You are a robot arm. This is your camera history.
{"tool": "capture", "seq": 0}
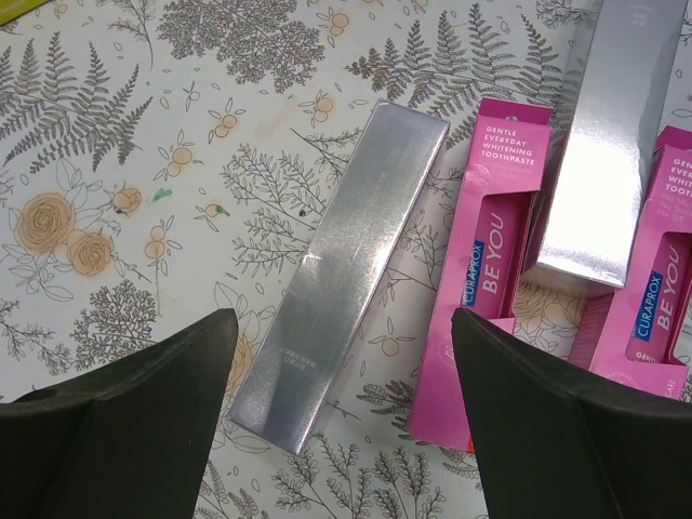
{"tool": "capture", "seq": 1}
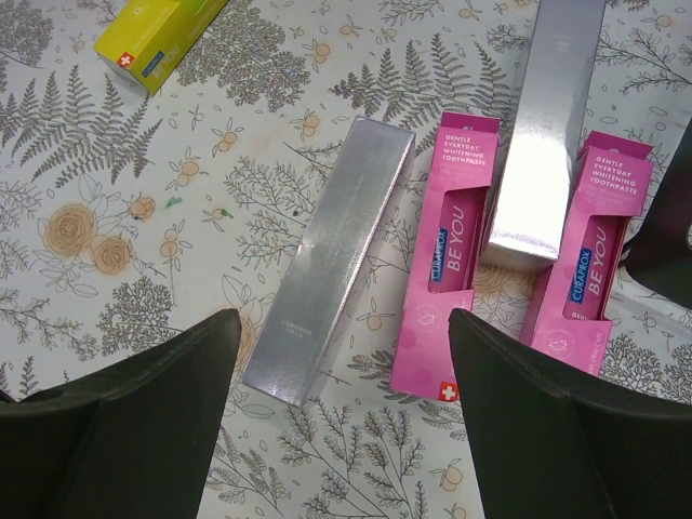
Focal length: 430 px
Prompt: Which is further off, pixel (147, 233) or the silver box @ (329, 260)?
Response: Pixel (147, 233)

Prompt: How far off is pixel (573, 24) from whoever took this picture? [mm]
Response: 250mm

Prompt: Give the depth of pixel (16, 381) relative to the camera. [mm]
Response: 285mm

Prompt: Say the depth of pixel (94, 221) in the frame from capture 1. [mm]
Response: 306mm

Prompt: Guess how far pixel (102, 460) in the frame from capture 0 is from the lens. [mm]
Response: 69mm

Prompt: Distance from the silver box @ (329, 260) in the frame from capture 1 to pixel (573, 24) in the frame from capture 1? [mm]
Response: 202mm

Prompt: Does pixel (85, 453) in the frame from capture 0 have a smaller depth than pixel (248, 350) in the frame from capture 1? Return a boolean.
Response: True

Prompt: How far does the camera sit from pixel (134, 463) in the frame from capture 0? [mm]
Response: 79mm

